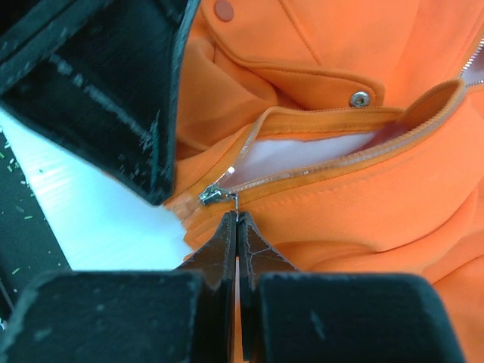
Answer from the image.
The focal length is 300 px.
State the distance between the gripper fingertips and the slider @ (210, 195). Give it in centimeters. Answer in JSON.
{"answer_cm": 1.8}

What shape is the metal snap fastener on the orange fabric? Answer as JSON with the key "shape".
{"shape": "round"}

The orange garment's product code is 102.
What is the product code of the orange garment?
The orange garment's product code is 102.

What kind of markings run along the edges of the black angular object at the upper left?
Small pale specks or scuffs

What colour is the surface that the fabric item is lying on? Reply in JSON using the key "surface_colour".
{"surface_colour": "white"}

